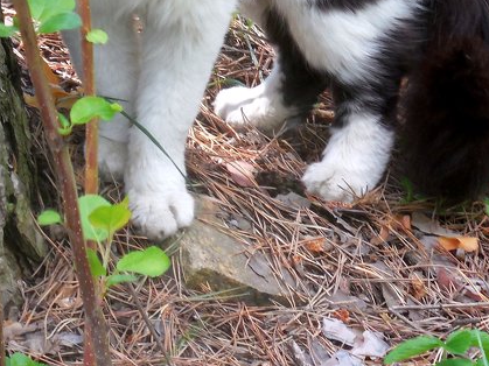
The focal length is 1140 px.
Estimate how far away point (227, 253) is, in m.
2.37
